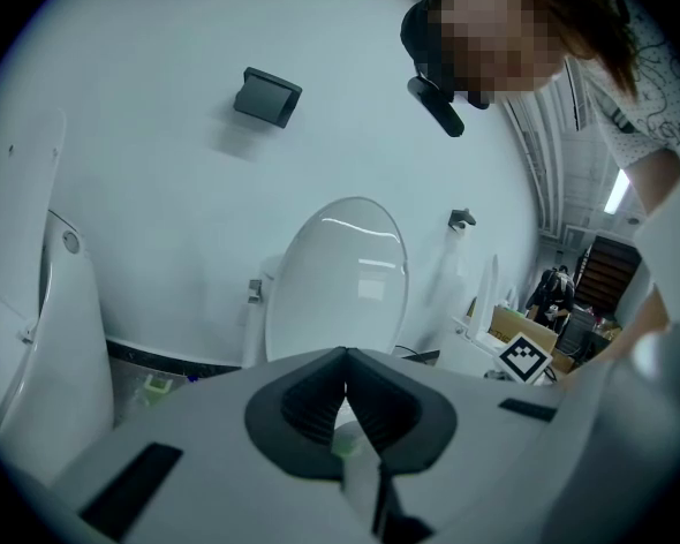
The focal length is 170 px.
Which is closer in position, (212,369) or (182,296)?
(182,296)

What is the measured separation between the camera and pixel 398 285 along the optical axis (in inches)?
17.73

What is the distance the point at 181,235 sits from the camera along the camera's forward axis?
423 millimetres

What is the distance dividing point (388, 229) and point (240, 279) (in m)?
0.496

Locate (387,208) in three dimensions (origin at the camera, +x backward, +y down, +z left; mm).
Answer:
(-697, -272, -204)

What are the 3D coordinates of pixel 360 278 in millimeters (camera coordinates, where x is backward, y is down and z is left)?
(-395, 15, -46)

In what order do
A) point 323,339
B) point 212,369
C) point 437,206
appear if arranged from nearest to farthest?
1. point 323,339
2. point 212,369
3. point 437,206

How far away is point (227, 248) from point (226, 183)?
0.201 m

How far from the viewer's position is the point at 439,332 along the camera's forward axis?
1.280 meters

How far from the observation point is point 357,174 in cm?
59.7

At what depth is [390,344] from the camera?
17.98 inches

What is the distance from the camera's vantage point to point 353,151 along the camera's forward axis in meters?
0.560

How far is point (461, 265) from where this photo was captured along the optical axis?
1.113 meters

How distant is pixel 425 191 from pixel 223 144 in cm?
86.5

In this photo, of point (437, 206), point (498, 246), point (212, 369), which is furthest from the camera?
point (498, 246)

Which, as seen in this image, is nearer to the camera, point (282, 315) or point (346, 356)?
point (346, 356)

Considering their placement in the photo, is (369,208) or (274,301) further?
(369,208)

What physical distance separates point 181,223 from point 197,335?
41.1 centimetres

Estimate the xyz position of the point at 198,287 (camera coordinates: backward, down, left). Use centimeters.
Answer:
(-49.1, 5.6, 47.3)

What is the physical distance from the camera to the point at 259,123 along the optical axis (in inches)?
16.14

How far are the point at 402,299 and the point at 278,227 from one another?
445 mm

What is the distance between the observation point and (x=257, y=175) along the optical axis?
46.6 centimetres

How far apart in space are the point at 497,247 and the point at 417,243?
4.230ft
